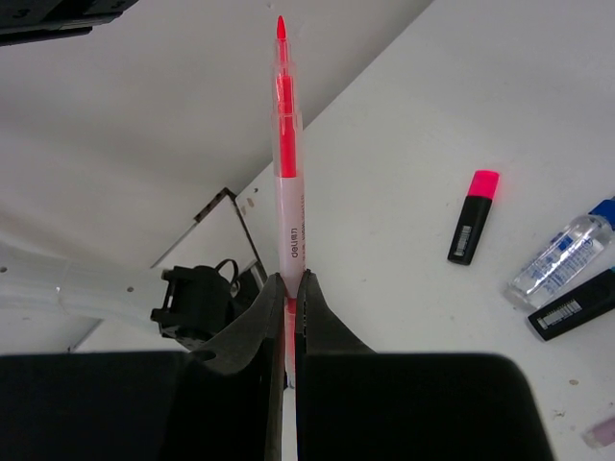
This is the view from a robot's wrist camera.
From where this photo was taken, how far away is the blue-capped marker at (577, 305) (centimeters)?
Close to 29.8 cm.

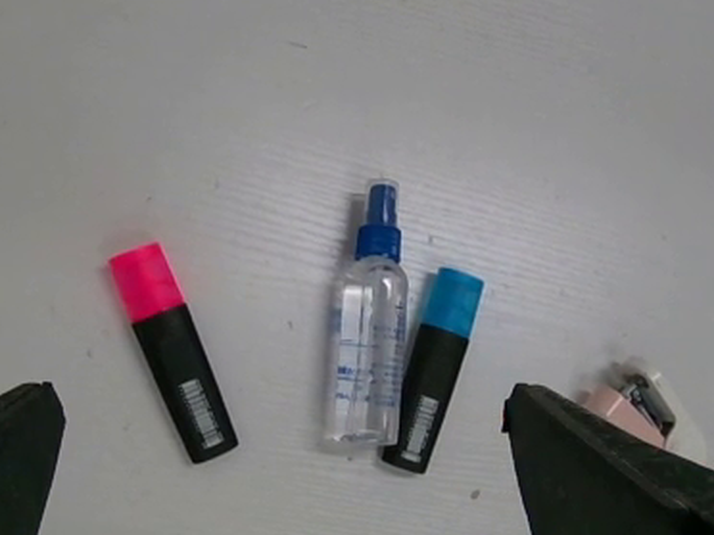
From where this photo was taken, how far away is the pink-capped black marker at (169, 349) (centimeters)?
Close to 34.2 cm.

